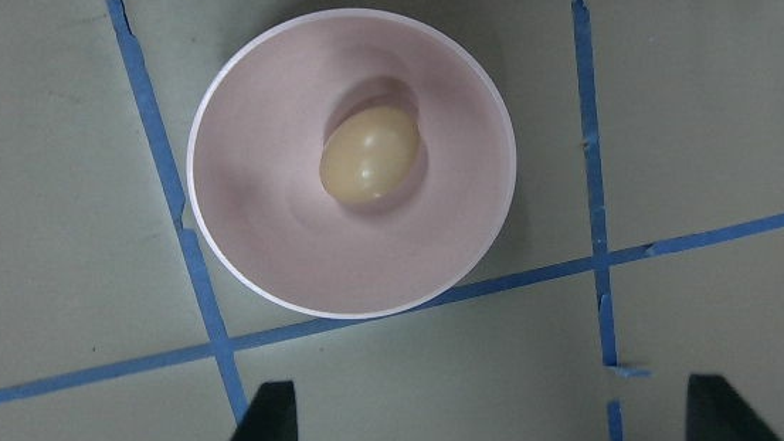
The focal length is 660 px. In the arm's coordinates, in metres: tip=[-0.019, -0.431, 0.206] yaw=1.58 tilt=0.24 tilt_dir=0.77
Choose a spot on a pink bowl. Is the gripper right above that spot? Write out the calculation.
Pink bowl: at (326, 258)
Going straight down, the gripper lands at: (402, 173)
Offset right in the picture ≈ -0.040 m
Offset up in the picture ≈ -0.048 m
Picture right, in the arm's axes = (cos(yaw), sin(yaw)) = (cos(1.58), sin(1.58)) = (-0.009, 1.000)
Picture up, in the arm's axes = (-sin(yaw), cos(yaw)) = (-1.000, -0.009)
Move = offset right × picture right + offset up × picture up = -0.040 × (-0.009, 1.000) + (-0.048) × (-1.000, -0.009) = (0.048, -0.040) m
Goal = tip + move = (-0.019, -0.431) + (0.048, -0.040) = (0.029, -0.471) m
Length of the move = √(0.048² + (-0.040)²) = 0.062 m
Lined up (within 0.02 m)? 0.062 ≥ 0.02, so no
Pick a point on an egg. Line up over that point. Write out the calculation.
Egg: at (370, 151)
Going straight down, the gripper lands at: (402, 173)
Offset right in the picture ≈ -0.015 m
Offset up in the picture ≈ 0.014 m
Picture right, in the arm's axes = (cos(yaw), sin(yaw)) = (cos(1.58), sin(1.58)) = (-0.009, 1.000)
Picture up, in the arm's axes = (-sin(yaw), cos(yaw)) = (-1.000, -0.009)
Move = offset right × picture right + offset up × picture up = -0.015 × (-0.009, 1.000) + 0.014 × (-1.000, -0.009) = (-0.014, -0.015) m
Goal = tip + move = (-0.019, -0.431) + (-0.014, -0.015) = (-0.033, -0.446) m
Length of the move = √((-0.014)² + (-0.015)²) = 0.021 m
Already lined up (within 0.02 m)? 0.021 ≥ 0.02, so no
